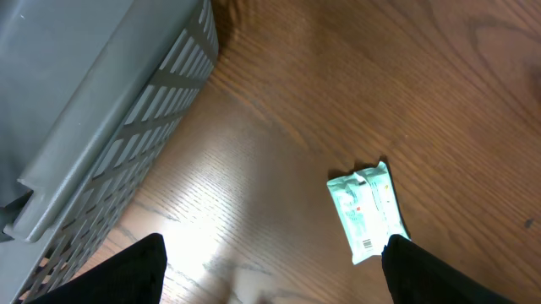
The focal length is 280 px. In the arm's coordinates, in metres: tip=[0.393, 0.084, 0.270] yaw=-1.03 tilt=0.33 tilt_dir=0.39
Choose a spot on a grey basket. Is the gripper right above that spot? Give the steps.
Grey basket: at (61, 173)
Going straight down, the gripper lands at: (261, 149)
Gap right in the picture ~ -0.085 m
Gap up in the picture ~ 0.022 m (measured in the arm's xy plane; from this camera angle, the point appears below the landing spot)
Picture right, in the arm's axes = (cos(yaw), sin(yaw)) = (cos(-1.03), sin(-1.03)) = (0.515, -0.857)
Picture up, in the arm's axes = (-sin(yaw), cos(yaw)) = (0.857, 0.515)
Move = gap right * picture right + gap up * picture up = -0.085 * (0.515, -0.857) + 0.022 * (0.857, 0.515) = (-0.025, 0.084) m
Goal = tip + move = (0.393, 0.084) + (-0.025, 0.084) = (0.368, 0.168) m
Distance to move = sqrt((-0.025)**2 + 0.084**2) = 0.088 m
Lined up (within 0.02 m)? 0.088 >= 0.02, so no
